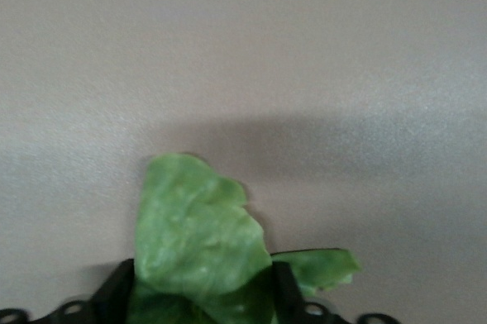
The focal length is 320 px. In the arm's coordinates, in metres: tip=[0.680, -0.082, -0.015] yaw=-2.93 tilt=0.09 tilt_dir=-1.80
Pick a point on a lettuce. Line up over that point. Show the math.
Lettuce: pixel (202, 302)
Spot straight below the gripper: (204, 284)
Gap right in the picture ≈ 0.000 m
Gap up in the picture ≈ 0.007 m, ignoring height (the point only appears below the landing spot because of the viewpoint)
Picture right, in the arm's axes = (cos(yaw), sin(yaw)) = (cos(-2.93), sin(-2.93)) = (-0.978, -0.210)
Picture up, in the arm's axes = (-sin(yaw), cos(yaw)) = (0.210, -0.978)
Move = gap right × picture right + gap up × picture up = 0.000 × (-0.978, -0.210) + 0.007 × (0.210, -0.978) = (0.001, -0.007) m
New position = tip + move = (0.680, -0.082) + (0.001, -0.007) = (0.681, -0.089) m
Length of the move = √(0.001² + (-0.007)²) = 0.007 m
Already lined up (within 0.02 m)? 0.007 < 0.02, so yes
